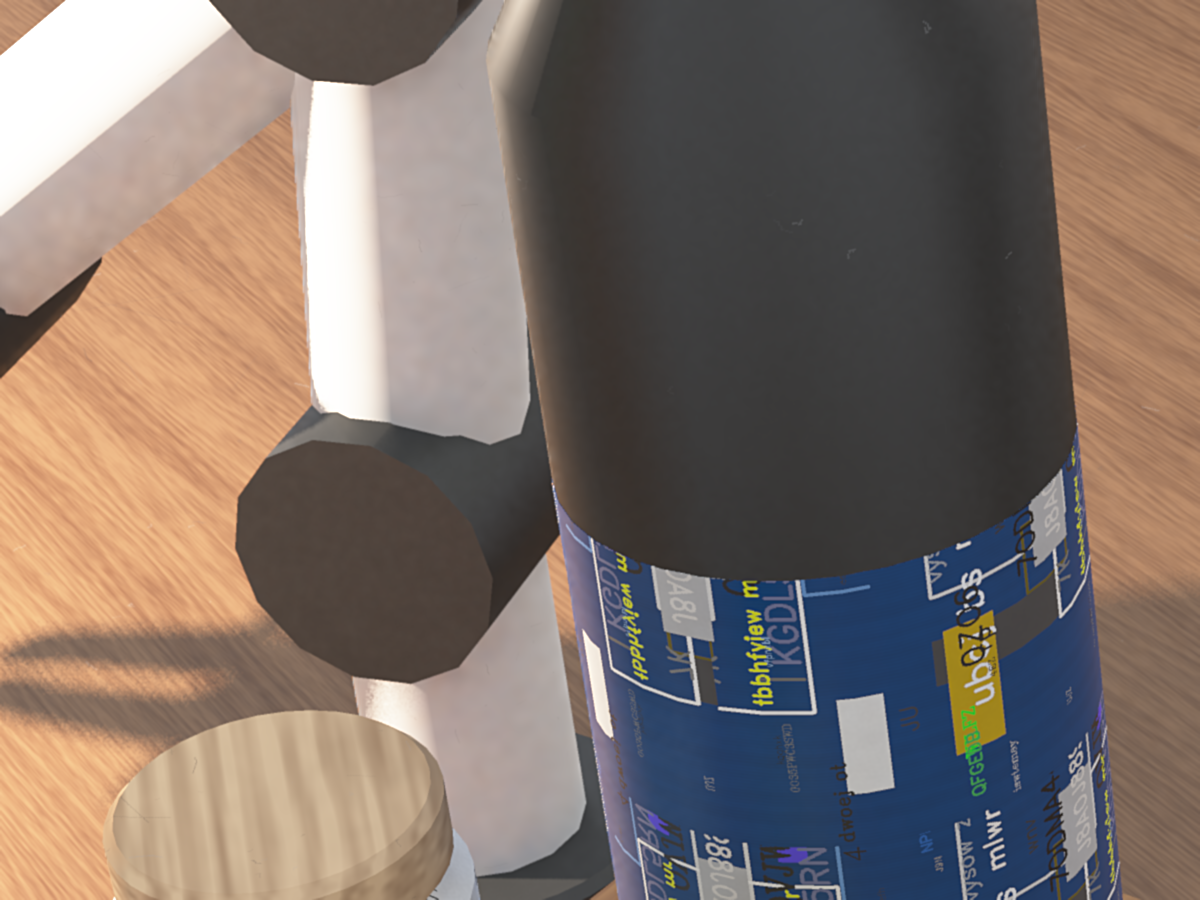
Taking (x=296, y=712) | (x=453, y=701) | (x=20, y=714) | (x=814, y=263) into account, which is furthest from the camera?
(x=20, y=714)

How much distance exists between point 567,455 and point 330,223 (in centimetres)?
88.2

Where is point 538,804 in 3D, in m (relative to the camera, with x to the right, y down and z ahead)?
(-0.023, 0.131, 1.781)

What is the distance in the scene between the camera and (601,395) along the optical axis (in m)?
0.765

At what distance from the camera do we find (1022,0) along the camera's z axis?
0.754 metres

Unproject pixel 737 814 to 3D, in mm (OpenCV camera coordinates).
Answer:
(23, 60, 793)

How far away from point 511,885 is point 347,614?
0.131m

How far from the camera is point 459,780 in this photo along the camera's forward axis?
1.765 metres

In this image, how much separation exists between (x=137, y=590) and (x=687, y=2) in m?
1.364

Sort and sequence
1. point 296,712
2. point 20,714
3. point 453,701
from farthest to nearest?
1. point 20,714
2. point 453,701
3. point 296,712

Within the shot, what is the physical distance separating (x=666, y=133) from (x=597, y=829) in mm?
1088

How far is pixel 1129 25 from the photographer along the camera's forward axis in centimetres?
242.7

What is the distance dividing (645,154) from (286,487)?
97.6 centimetres

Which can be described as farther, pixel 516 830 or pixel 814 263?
pixel 516 830

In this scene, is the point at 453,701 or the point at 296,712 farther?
the point at 453,701

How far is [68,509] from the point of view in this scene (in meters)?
2.140

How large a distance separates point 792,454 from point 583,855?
1046mm

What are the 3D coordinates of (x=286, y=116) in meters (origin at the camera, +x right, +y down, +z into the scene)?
(-0.160, -0.171, 2.465)

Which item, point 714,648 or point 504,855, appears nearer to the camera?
point 714,648

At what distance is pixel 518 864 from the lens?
1787mm

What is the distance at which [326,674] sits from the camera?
1.990 m

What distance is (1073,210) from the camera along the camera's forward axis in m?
2.261

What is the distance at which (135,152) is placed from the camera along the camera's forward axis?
65.66 inches
